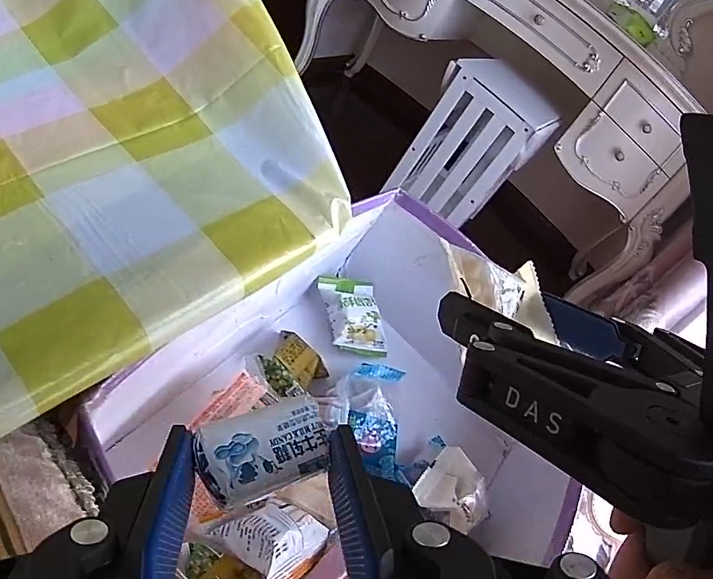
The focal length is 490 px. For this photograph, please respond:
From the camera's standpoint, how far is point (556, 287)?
5.398 feet

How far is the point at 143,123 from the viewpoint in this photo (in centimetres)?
26.1

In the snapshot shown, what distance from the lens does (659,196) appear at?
1.09 metres

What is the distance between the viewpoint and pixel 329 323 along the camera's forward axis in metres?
0.42

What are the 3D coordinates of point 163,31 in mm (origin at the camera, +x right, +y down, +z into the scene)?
(-118, -173, 274)

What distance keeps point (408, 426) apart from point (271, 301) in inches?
6.23

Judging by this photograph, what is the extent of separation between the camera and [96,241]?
0.20 metres

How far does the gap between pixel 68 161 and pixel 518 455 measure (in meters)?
0.42

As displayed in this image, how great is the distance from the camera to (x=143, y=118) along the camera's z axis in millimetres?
263

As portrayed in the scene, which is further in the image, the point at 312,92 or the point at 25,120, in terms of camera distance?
the point at 312,92

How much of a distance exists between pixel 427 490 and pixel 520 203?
163.0 cm

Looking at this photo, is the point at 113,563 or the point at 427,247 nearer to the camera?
the point at 113,563

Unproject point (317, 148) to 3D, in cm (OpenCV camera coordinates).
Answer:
(-2.2, -8.6, 29.0)

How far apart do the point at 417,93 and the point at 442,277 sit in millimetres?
1574

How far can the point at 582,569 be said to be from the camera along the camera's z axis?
6.8 centimetres

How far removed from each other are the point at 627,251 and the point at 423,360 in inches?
39.60

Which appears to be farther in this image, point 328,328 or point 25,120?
point 328,328

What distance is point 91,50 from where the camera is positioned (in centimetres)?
26.7

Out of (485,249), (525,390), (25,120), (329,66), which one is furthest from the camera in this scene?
(329,66)

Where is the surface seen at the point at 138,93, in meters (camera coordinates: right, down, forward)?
(-0.131, -0.127, 0.270)

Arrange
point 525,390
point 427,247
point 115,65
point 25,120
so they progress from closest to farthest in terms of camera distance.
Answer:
point 525,390 < point 25,120 < point 115,65 < point 427,247

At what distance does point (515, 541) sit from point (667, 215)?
43.81 inches

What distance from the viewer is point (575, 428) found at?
11.8 centimetres
